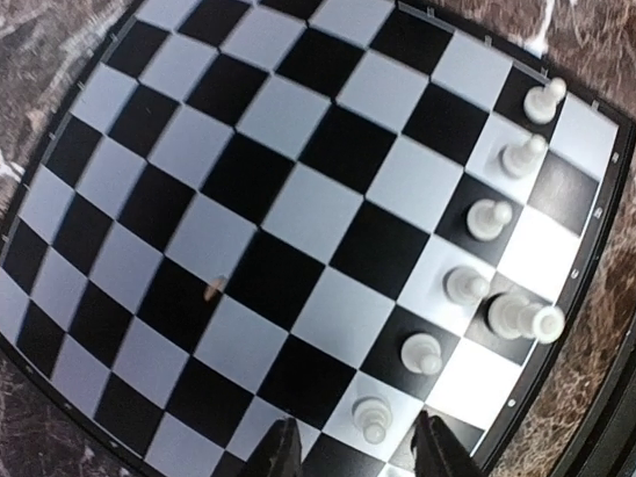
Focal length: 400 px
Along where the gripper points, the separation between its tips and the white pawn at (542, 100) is 0.107 m.
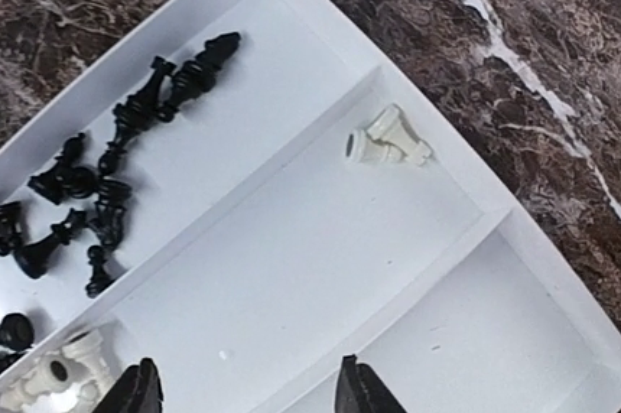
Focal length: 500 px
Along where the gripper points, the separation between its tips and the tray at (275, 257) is 0.107 m.
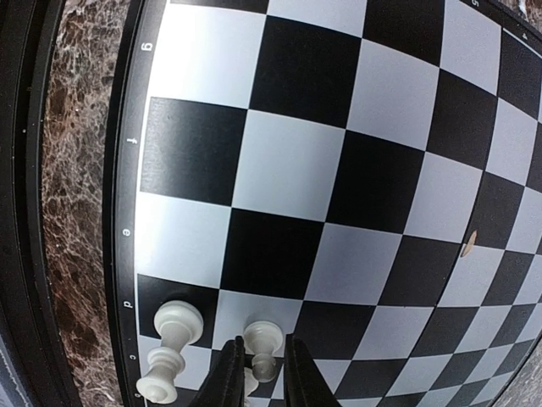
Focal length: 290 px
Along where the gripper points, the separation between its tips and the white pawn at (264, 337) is 0.007 m.
